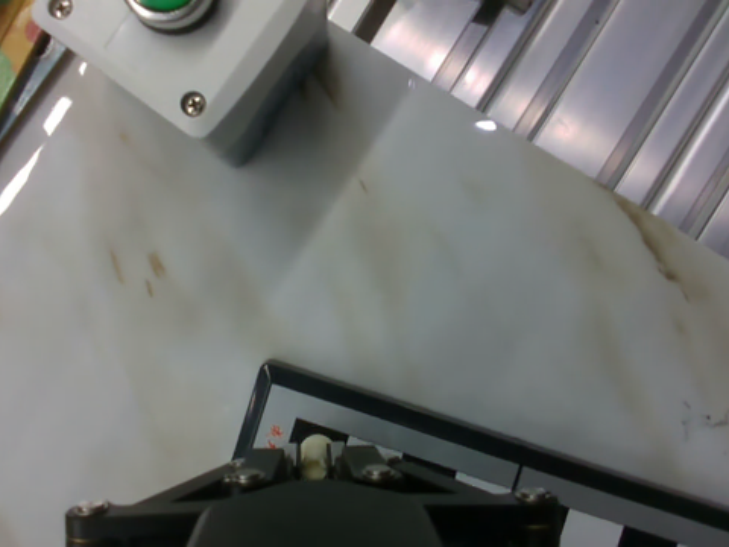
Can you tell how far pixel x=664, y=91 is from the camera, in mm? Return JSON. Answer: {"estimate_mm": 294}
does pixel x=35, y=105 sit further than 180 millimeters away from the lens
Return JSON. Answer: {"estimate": true}
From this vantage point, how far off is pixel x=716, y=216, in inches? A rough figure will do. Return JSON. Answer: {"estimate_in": 12}
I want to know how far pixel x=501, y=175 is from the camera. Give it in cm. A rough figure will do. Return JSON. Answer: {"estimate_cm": 29}
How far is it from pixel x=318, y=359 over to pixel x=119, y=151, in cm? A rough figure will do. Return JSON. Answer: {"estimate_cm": 12}
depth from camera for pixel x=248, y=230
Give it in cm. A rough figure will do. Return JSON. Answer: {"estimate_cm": 29}
